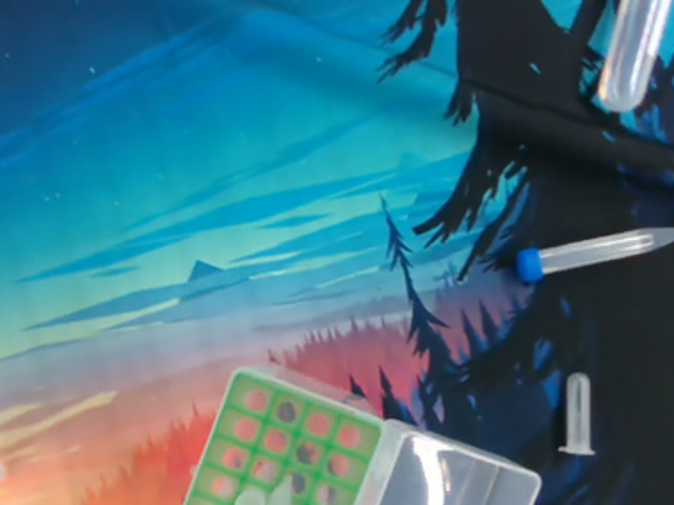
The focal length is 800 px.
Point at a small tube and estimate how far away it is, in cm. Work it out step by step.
Location: (623, 56)
Endpoints: (611, 48), (656, 59)
Size in pixels = √((656 − 611)² + (59 − 48)²) = 46 px
Actual size ≈ 2.8 cm
Depth = focal length × actual size ÷ size in pixels = 800 × 2.8 ÷ 46 = 48.7 cm
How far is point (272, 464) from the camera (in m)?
0.42
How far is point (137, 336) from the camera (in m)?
0.57
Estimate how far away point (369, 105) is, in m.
0.55
